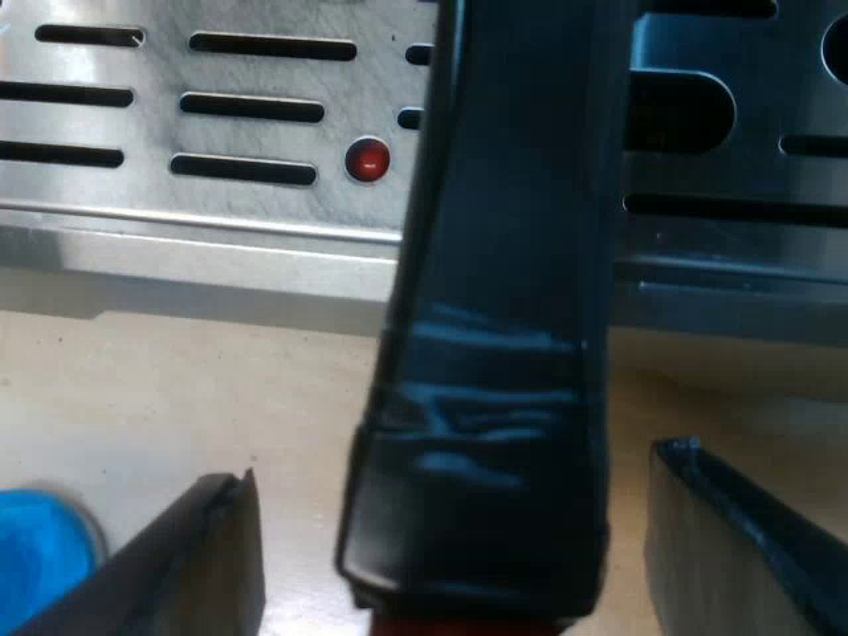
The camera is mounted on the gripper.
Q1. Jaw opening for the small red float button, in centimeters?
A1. 1.1 centimeters

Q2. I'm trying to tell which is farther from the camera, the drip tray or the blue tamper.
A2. The blue tamper

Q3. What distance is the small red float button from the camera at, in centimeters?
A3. 19.6 centimeters

